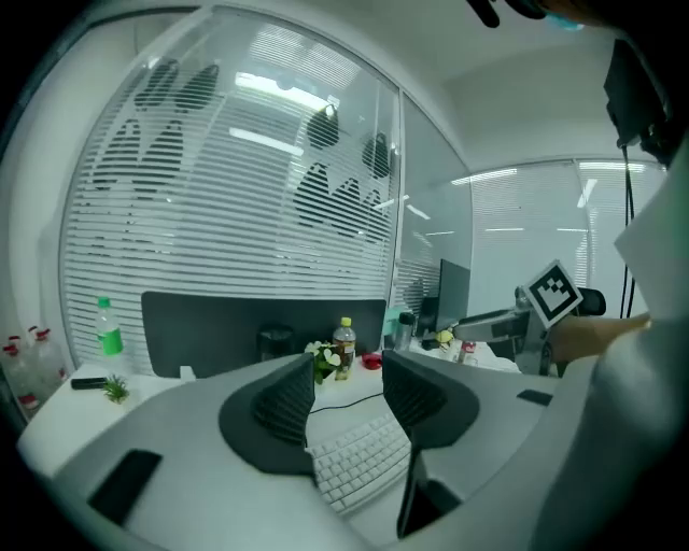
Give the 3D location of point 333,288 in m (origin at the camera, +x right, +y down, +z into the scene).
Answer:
(-0.042, 0.051, 0.594)

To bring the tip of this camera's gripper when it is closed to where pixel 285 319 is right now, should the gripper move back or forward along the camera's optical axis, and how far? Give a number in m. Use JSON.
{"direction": "forward", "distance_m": 0.325}

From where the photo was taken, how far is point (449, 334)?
2.609 ft

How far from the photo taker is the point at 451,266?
30.60 inches

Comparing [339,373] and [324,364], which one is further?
[339,373]

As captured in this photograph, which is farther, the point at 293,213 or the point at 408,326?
the point at 408,326

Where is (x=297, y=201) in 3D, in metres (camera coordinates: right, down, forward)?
(-0.160, -0.251, 0.514)

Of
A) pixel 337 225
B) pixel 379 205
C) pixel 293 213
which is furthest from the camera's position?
pixel 379 205

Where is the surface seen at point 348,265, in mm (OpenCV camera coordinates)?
(14, -39, 628)

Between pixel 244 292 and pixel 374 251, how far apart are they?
51.9 cm

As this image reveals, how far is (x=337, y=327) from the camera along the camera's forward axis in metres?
0.538

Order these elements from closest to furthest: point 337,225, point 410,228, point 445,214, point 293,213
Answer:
1. point 293,213
2. point 337,225
3. point 410,228
4. point 445,214

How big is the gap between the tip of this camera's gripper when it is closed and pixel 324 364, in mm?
324

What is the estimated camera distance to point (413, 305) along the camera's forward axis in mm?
878

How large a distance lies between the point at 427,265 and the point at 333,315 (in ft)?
2.320

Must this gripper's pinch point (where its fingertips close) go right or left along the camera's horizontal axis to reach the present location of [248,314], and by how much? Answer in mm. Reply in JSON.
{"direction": "left", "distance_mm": 257}

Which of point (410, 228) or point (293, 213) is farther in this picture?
point (410, 228)

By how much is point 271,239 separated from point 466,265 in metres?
1.665

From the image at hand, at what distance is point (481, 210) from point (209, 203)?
6.915ft

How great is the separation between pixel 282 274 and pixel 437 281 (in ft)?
3.213

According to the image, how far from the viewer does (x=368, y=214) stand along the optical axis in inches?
26.45

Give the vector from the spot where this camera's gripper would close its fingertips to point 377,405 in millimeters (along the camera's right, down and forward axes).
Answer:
(81, 303, 261)

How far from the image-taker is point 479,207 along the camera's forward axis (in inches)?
52.98

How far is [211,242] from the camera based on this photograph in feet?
1.236

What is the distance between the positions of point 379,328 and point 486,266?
4.701 ft

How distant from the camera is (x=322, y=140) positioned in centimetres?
53.4

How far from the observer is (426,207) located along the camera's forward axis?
0.880 metres
